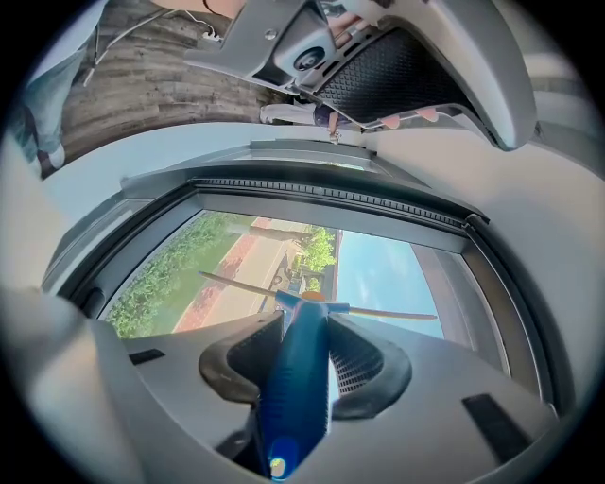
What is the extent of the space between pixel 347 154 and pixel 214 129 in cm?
162.5

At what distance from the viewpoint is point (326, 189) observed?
278mm

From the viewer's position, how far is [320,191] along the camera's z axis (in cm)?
28.2

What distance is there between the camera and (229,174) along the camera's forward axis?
12.43 inches

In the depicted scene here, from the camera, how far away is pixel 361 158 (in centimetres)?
166.7

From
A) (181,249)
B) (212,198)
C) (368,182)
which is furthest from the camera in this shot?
(181,249)

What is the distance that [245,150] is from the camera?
1639 millimetres

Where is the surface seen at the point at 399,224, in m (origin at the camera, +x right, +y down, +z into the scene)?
(0.203, -0.040, 0.274)

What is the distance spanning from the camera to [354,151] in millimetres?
1674

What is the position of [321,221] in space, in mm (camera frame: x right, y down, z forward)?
(38, -48, 311)

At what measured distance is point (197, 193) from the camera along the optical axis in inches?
12.95

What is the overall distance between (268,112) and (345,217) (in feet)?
7.784

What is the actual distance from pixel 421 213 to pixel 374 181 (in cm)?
12.3

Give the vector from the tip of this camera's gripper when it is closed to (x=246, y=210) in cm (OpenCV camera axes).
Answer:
(-13.7, -13.4, 22.6)

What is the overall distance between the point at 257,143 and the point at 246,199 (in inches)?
80.92

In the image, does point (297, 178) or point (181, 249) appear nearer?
point (297, 178)

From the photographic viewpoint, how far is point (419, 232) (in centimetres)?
27.1

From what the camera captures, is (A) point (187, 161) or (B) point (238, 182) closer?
(B) point (238, 182)

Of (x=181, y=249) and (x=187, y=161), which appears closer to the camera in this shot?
(x=187, y=161)

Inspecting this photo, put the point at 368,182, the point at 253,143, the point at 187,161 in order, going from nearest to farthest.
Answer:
the point at 368,182 → the point at 187,161 → the point at 253,143

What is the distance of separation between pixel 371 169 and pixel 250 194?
1587mm

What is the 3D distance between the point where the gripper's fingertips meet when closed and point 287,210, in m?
0.243

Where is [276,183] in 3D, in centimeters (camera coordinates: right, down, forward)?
(-6.1, -12.8, 29.1)

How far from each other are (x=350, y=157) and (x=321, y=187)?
1.843 meters

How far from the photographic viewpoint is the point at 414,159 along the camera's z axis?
0.679m

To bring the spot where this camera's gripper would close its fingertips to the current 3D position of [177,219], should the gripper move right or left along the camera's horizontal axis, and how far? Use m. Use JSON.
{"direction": "left", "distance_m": 0.311}
